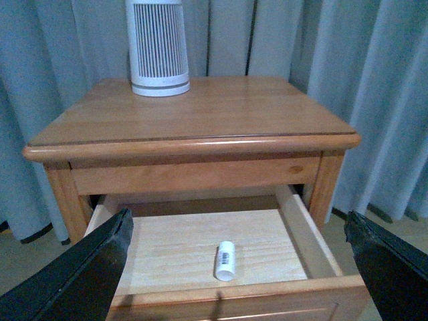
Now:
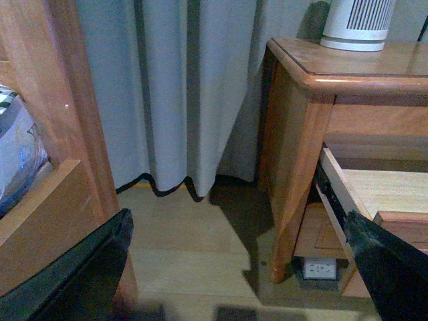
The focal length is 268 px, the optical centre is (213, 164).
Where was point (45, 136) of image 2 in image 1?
out of view
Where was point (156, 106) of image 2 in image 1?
hidden
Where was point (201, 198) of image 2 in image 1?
hidden
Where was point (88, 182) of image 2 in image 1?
out of view
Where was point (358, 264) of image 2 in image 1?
on the gripper
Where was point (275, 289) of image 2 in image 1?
out of view
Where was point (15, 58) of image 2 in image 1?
out of view
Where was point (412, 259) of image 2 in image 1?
on the gripper
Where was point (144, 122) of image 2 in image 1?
hidden
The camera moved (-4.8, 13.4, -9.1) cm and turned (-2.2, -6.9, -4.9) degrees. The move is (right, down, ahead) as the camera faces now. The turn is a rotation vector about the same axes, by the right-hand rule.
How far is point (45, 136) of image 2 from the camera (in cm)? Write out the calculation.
Match in image 1: out of view, so can't triangulate
Estimated depth ~ 34.1 cm
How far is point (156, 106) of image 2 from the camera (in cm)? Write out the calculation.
Match in image 1: hidden, so can't triangulate
Estimated depth ~ 73.4 cm
